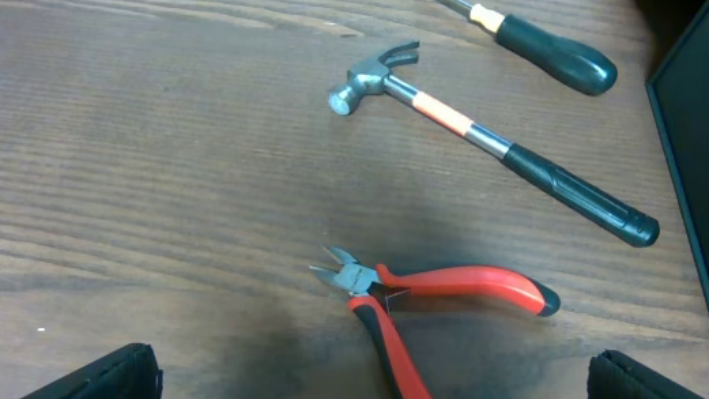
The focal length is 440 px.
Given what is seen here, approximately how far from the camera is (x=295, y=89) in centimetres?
26.7

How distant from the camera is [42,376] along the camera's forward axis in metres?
0.18

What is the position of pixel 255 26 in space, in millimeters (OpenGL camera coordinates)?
(-65, 113, -298)

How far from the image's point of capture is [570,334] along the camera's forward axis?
0.19 meters

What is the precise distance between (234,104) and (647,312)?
0.785ft

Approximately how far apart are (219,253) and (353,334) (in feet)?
0.24

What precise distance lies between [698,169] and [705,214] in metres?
0.03

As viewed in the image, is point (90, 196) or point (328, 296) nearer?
point (328, 296)

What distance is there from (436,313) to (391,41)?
7.08 inches

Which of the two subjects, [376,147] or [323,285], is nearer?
[323,285]

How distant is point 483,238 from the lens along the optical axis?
213mm

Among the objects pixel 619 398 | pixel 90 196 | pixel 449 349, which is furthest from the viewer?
pixel 90 196

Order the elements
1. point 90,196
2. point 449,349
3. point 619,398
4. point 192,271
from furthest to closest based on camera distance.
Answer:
point 90,196
point 192,271
point 449,349
point 619,398

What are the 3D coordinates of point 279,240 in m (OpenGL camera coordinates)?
(-0.036, -0.020, -0.215)

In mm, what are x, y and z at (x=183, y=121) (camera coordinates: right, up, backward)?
(-96, 44, -256)

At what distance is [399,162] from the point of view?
238mm

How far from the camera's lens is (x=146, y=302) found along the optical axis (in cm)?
20.0

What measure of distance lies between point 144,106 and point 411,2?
0.19 metres

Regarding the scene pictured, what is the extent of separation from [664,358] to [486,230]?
94mm

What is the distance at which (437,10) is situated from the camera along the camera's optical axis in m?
0.30

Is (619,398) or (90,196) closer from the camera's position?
(619,398)

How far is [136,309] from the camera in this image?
19.9 centimetres

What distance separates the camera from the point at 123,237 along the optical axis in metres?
0.22
